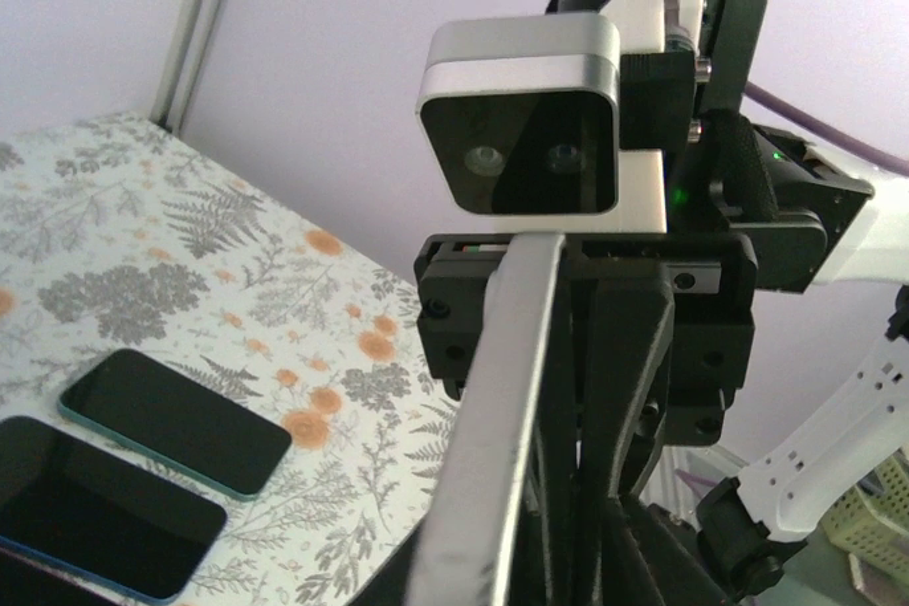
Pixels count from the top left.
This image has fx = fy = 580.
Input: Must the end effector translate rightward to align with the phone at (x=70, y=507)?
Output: no
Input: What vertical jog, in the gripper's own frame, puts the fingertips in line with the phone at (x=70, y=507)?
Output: 6.8 inches down
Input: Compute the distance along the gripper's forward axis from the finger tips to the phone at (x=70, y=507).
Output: 7.2 inches
